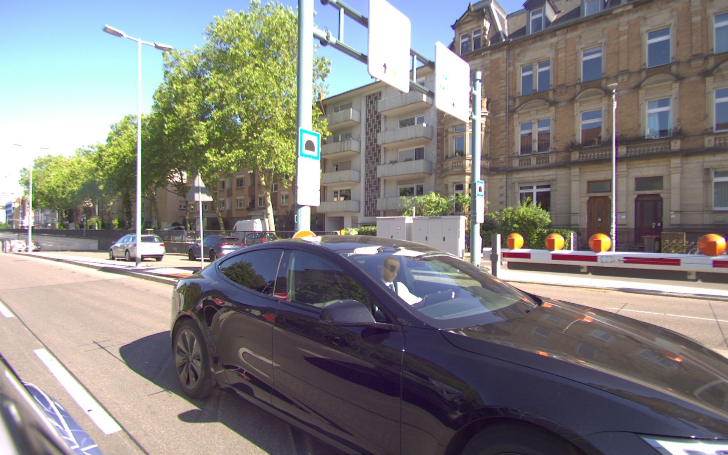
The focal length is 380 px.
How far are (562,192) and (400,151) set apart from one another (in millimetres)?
13377

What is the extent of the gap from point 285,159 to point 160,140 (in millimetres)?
20546

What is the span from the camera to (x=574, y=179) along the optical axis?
23.4 meters

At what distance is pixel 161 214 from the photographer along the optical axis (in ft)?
225

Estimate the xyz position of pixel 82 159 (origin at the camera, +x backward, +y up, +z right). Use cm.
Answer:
(-6615, 1140, -4833)

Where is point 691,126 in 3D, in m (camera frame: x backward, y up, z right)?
(-20.09, 5.14, 17.71)

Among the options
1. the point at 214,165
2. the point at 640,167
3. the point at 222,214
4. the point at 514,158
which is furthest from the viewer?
the point at 222,214

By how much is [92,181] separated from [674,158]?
70.5m

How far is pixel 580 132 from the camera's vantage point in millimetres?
23678

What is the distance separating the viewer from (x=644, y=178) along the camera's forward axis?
70.8ft

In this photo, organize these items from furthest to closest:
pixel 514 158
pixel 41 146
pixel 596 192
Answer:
1. pixel 41 146
2. pixel 514 158
3. pixel 596 192

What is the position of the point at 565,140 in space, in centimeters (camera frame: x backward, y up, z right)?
(-2415, 530, 1321)

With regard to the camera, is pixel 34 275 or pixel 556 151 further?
pixel 556 151

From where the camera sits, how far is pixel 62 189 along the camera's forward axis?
216 feet

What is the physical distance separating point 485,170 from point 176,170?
111 ft

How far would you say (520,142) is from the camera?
26237 millimetres

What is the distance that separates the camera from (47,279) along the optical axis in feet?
39.4

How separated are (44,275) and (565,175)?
26881mm

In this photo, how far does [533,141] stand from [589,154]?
357 centimetres

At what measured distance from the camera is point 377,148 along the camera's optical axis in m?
34.4

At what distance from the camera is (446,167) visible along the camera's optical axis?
92.1 feet

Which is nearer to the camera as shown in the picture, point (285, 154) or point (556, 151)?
point (556, 151)

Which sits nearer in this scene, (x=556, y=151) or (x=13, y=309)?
(x=13, y=309)
